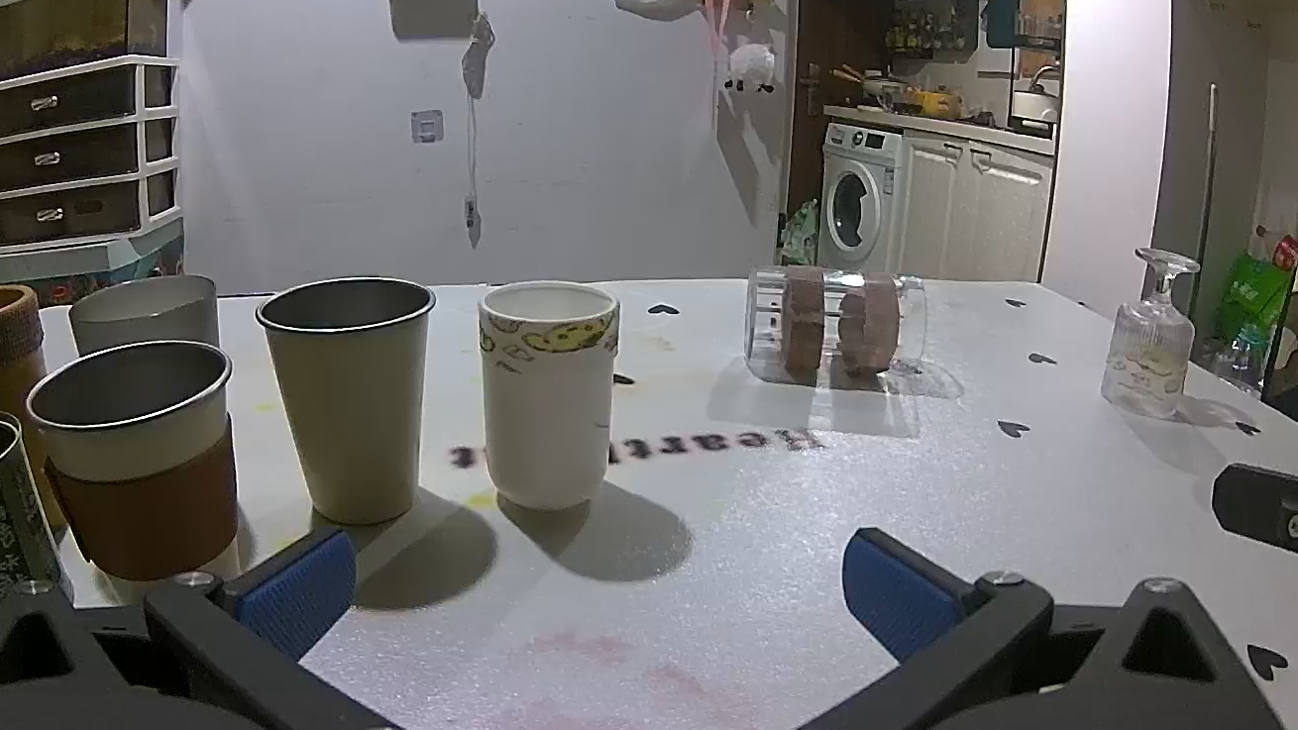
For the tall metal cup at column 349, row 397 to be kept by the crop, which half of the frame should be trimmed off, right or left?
right

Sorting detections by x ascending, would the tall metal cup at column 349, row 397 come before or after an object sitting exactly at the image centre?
before

